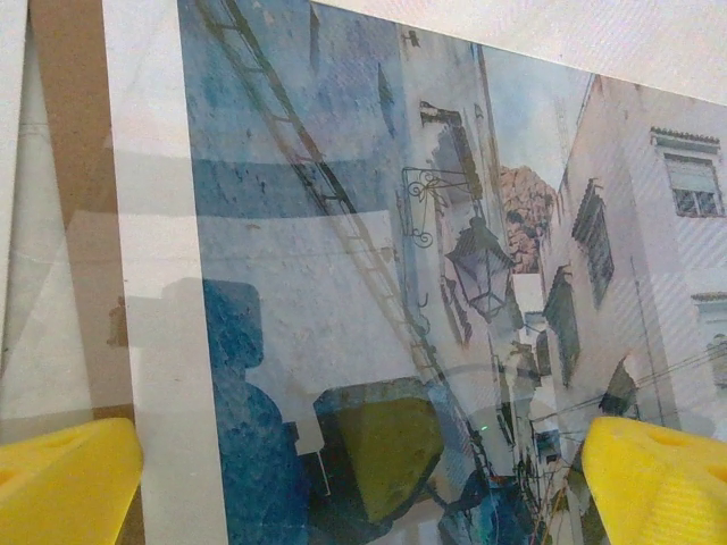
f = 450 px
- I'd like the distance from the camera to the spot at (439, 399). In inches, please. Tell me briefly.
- Approximately 4.7in.
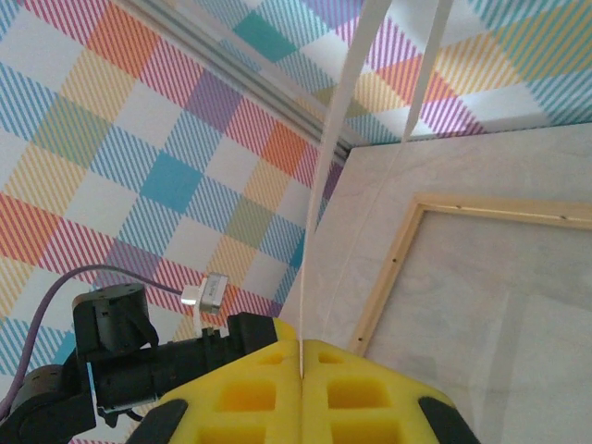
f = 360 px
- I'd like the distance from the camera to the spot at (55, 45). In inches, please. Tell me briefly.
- Approximately 22.0in.
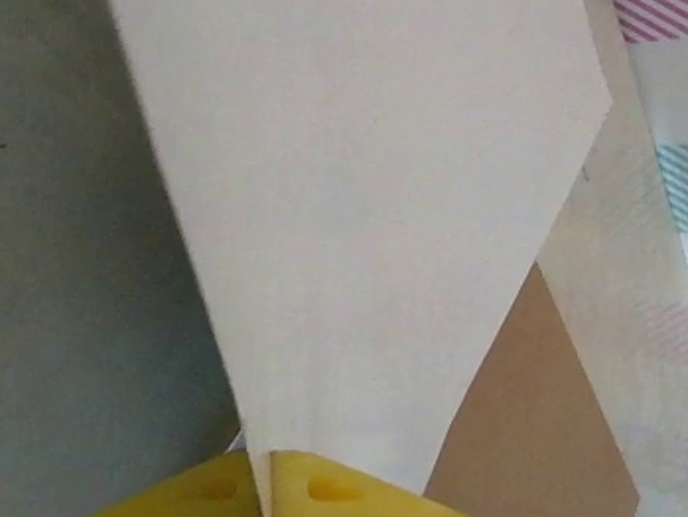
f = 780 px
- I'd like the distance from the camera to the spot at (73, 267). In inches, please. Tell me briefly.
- Approximately 8.6in.
